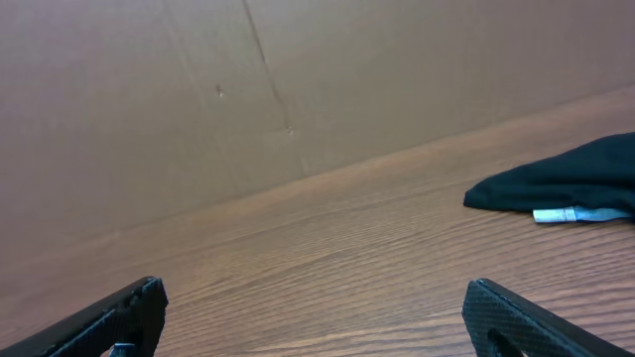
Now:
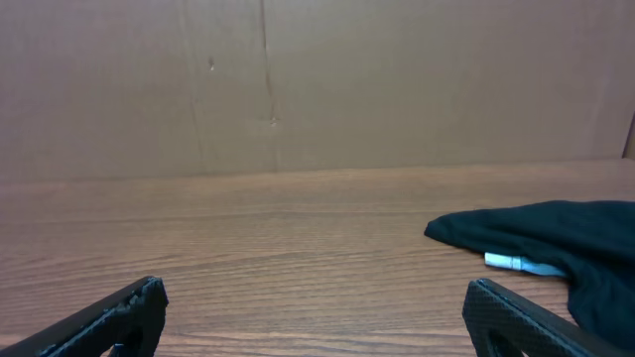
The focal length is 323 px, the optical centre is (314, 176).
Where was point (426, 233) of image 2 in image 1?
[465, 204]
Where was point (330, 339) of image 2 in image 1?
[387, 331]
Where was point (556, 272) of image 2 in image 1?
[618, 214]
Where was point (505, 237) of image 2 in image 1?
[551, 189]
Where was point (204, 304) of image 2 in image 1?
[260, 320]
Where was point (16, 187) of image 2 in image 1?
[81, 246]
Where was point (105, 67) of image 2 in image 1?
[128, 120]
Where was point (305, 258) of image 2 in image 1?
[347, 255]
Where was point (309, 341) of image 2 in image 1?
[365, 337]
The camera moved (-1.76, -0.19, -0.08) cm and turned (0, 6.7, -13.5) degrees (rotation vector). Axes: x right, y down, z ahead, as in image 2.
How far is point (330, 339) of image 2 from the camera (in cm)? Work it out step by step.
Match in image 1: (387, 331)
Lens distortion: small
With the camera's turn undone = (387, 331) rotated by (0, -6.7, 13.5) degrees = (311, 337)
Disparity in x = 311 - 330 = -19 px
Pixels from centre = 311 - 314 = -3 px
Depth = (focal length × move right - pixels from centre × move ahead) / disparity = (323 × (-1.76) - (-3) × (-0.08)) / (-19) = (-568.48 - 0.24) / (-19) = -568.72 / (-19) = 29.9 cm
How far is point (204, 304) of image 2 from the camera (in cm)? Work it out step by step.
Match in image 1: (260, 320)
Lens distortion: small
With the camera's turn undone = (260, 320) rotated by (0, -6.7, 13.5) degrees = (187, 303)
Disparity in x = 187 - 204 = -17 px
Pixels from centre = 187 - 314 = -127 px
Depth = (focal length × move right - pixels from centre × move ahead) / disparity = (323 × (-1.76) - (-127) × (-0.08)) / (-17) = (-568.48 - 10.16) / (-17) = -578.64 / (-17) = 34.0 cm
